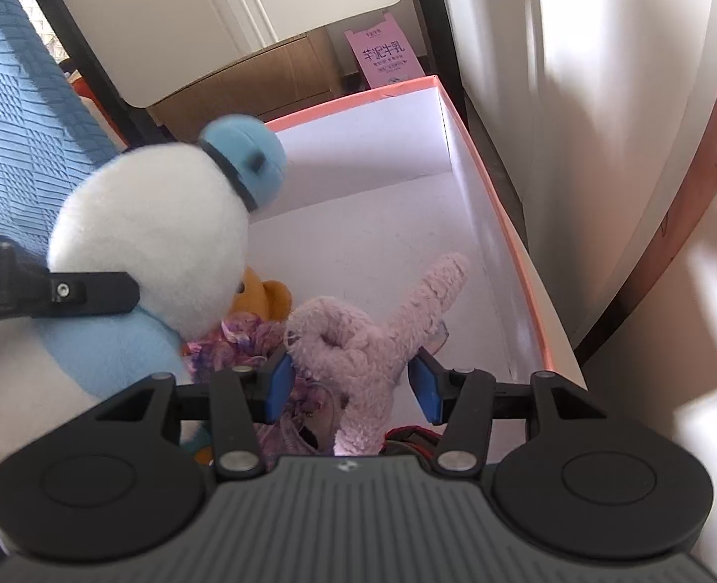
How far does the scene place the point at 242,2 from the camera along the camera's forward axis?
22.1 centimetres

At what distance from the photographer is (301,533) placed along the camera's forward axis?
0.043 metres

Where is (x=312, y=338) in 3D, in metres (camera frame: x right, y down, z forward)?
(-0.015, 0.015, 0.117)

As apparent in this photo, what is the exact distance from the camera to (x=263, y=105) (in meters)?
0.706

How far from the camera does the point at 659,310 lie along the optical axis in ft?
0.694

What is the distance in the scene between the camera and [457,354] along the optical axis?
0.266 metres

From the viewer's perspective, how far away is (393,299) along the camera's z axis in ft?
1.003

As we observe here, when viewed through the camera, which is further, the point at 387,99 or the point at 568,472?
the point at 387,99

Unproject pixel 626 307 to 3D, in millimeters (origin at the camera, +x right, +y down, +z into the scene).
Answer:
(236, 19, 260)

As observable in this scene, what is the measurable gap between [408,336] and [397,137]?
0.815 ft

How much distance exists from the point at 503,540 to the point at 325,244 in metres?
0.327

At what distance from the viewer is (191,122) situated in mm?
718

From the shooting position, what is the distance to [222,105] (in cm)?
69.6

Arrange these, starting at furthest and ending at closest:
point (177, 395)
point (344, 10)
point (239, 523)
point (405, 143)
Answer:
1. point (405, 143)
2. point (344, 10)
3. point (177, 395)
4. point (239, 523)

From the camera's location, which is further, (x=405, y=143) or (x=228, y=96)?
(x=228, y=96)

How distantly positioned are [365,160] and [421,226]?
0.273ft

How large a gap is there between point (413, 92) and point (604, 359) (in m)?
0.338

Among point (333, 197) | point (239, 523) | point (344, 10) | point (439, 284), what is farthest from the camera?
point (333, 197)

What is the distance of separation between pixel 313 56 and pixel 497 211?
652 mm

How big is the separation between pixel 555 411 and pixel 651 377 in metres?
0.270

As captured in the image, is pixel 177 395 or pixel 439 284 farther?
pixel 439 284

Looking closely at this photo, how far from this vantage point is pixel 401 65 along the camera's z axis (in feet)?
2.790

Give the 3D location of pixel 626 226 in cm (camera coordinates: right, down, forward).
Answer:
(18.9, -4.1, 20.5)
